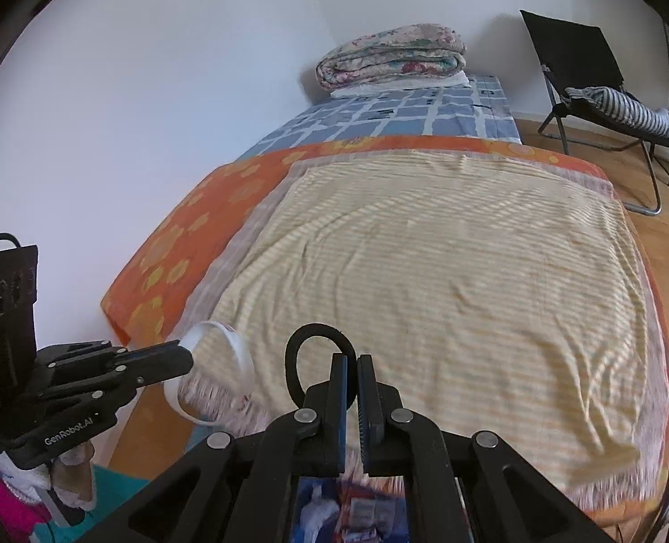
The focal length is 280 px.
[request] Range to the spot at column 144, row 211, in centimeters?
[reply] About 74.4 centimeters.
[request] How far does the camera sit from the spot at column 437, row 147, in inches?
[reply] I'd estimate 20.3 inches.
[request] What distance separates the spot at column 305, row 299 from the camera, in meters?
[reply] It's roughly 0.322 meters from the lens.
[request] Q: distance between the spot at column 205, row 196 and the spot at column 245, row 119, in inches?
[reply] I get 20.1 inches.
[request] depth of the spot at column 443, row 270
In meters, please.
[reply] I'd say 0.290 meters.
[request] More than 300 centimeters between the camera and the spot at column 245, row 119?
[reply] no
